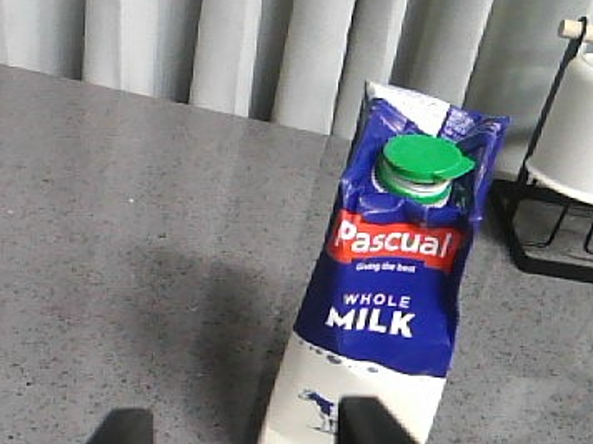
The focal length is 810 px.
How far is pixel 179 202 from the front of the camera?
637mm

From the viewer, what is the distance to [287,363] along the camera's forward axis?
359mm

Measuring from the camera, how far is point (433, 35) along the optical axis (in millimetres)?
754

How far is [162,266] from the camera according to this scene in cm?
55.8

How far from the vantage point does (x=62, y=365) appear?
46.0cm

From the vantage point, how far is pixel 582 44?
606mm

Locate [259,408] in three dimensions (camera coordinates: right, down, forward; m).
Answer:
(-0.021, 0.106, 0.459)

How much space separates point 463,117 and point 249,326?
0.223 m

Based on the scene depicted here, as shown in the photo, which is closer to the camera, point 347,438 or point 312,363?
point 347,438

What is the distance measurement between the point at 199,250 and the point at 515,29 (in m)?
0.364

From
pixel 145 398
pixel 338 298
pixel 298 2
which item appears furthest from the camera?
pixel 298 2

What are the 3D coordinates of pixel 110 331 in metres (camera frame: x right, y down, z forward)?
(-0.113, 0.067, 0.492)

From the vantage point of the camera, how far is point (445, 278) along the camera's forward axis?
0.331 metres

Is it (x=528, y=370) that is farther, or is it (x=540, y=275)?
(x=540, y=275)

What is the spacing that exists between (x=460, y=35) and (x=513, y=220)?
0.175 metres

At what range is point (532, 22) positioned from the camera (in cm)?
73.3

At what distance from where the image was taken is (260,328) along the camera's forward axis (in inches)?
20.50

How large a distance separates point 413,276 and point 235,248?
0.917 feet

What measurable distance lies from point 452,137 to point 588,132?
0.875ft

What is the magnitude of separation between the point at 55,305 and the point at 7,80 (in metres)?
0.339

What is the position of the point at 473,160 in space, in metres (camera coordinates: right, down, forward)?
(0.070, -0.024, 0.327)

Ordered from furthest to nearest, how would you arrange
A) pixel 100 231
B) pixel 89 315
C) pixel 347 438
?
pixel 100 231 > pixel 89 315 > pixel 347 438

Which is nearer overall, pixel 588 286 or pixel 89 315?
pixel 89 315
